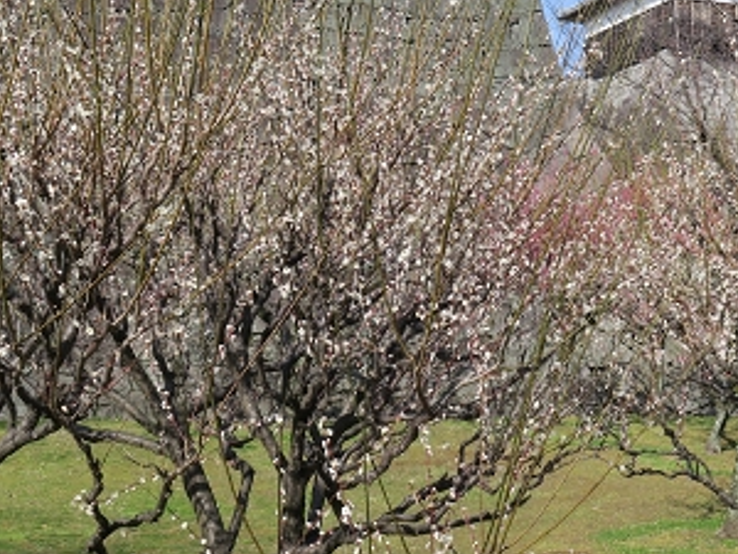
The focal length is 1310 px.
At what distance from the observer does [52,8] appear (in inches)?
235

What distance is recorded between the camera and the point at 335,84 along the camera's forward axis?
20.7 ft

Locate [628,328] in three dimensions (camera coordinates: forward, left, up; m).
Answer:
(11.92, -2.38, -0.47)

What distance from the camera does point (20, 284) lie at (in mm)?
5575

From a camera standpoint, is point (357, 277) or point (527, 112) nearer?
point (357, 277)

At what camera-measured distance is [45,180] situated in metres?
5.50

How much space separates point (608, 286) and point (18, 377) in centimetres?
432

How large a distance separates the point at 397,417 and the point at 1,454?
1710mm

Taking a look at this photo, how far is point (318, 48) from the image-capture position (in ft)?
24.2

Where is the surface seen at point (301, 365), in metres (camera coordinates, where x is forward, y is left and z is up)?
(6.56, 0.33, -0.43)

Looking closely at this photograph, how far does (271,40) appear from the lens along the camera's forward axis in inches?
295

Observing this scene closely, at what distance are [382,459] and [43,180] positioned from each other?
6.33ft

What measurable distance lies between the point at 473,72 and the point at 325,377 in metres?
1.62

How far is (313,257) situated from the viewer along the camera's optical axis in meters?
5.92

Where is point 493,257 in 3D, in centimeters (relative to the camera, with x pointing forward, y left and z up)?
(685, -65, 10)

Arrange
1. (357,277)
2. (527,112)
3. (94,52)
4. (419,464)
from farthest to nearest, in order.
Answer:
(419,464)
(527,112)
(357,277)
(94,52)

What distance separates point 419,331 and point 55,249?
5.83 ft

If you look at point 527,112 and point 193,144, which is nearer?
point 193,144

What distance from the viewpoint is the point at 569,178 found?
7252mm

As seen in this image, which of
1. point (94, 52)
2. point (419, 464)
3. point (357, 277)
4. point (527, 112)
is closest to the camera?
point (94, 52)

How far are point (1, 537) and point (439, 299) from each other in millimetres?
8760

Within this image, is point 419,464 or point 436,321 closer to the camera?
point 436,321

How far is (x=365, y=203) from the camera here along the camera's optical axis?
601 centimetres
